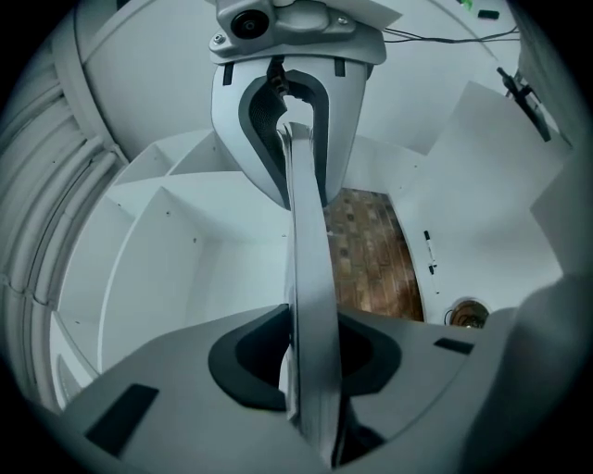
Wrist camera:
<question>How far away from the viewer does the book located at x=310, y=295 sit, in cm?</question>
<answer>8.1 cm</answer>
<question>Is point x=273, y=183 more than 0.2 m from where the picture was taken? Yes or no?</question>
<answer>No</answer>
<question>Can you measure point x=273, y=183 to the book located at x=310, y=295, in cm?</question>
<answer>7.5 cm</answer>
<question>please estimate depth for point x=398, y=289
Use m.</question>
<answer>0.439 m</answer>
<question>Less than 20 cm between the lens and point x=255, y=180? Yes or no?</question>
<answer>Yes</answer>
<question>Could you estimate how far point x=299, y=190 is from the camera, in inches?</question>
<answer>3.5 in</answer>
